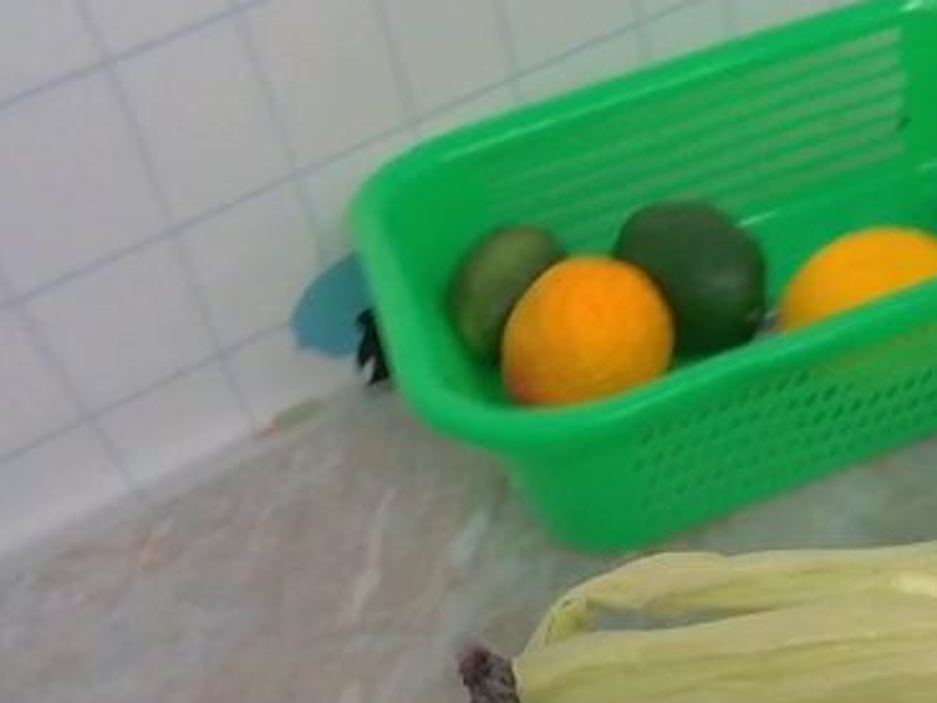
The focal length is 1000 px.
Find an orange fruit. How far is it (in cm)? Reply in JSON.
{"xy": [589, 329], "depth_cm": 40.6}
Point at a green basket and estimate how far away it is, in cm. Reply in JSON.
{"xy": [849, 118], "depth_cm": 54.9}
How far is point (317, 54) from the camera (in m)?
0.47
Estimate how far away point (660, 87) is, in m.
0.52
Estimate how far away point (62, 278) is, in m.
0.46
